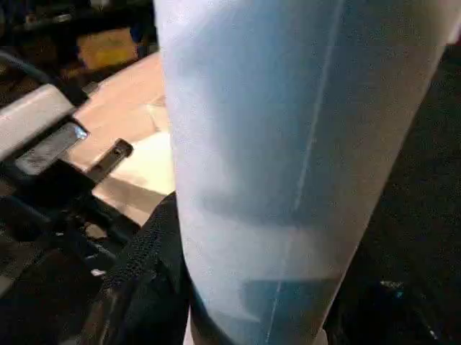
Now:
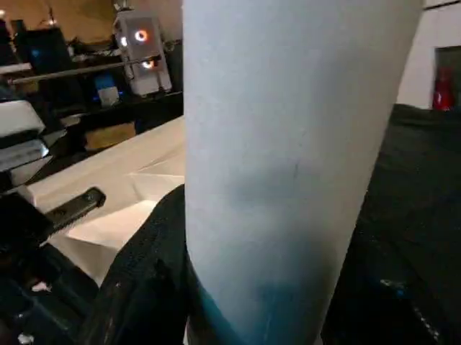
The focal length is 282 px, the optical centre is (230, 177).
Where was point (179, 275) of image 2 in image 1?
on the gripper
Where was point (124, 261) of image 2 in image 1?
on the gripper
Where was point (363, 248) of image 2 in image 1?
on the gripper
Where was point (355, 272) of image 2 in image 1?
on the gripper
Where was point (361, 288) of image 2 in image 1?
on the gripper
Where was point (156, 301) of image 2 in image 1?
on the gripper
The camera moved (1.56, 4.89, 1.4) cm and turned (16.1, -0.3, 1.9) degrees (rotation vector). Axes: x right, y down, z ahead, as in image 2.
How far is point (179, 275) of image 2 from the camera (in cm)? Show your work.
Same point in image 1: it moves with the camera, so can't triangulate
Estimated depth ≈ 6.8 cm
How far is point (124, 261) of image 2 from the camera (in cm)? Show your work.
Same point in image 1: it moves with the camera, so can't triangulate
Estimated depth ≈ 6.3 cm
